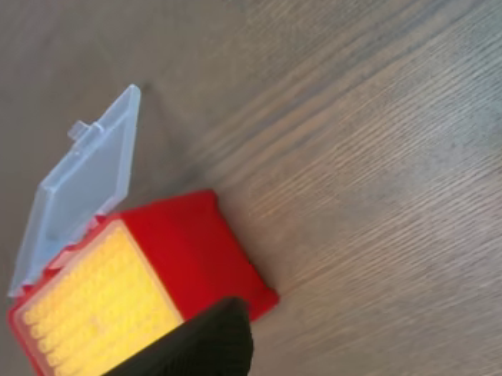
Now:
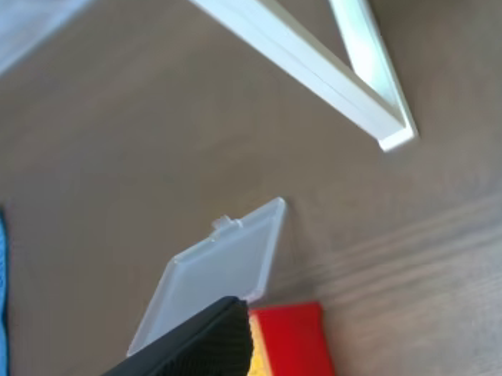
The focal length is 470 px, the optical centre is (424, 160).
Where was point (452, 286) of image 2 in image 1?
[344, 134]
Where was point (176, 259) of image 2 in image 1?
[45, 184]
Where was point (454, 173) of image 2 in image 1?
[316, 2]
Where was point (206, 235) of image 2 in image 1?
[67, 149]
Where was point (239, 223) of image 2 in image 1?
[98, 127]
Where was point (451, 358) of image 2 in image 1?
[359, 210]
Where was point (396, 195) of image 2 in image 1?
[259, 46]
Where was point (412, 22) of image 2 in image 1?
out of view
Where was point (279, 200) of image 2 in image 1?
[132, 89]
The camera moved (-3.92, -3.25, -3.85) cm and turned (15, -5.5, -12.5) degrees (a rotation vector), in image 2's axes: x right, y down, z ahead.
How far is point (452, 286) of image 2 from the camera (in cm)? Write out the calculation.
Match in image 1: (344, 134)
Lens distortion: small
With the camera's turn undone = (344, 134) rotated by (-15, 5.5, 12.5) degrees = (383, 245)
Disparity in x = 383 - 452 = -69 px
Pixels from centre = 383 - 424 = -41 px
Depth = (focal length · move right - pixels from centre · move ahead) / disparity = (470 · (-3.92) - (-41) · (-3.85)) / (-69) = (-1842.4 - 157.85) / (-69) = -2000.25 / (-69) = 29.0 cm
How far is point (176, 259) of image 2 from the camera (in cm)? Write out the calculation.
Match in image 1: (45, 184)
Lens distortion: small
With the camera's turn undone = (45, 184) rotated by (-15, 5.5, 12.5) degrees = (97, 228)
Disparity in x = 97 - 176 = -79 px
Pixels from centre = 97 - 424 = -327 px
Depth = (focal length · move right - pixels from centre · move ahead) / disparity = (470 · (-3.92) - (-327) · (-3.85)) / (-79) = (-1842.4 - 1258.95) / (-79) = -3101.35 / (-79) = 39.3 cm
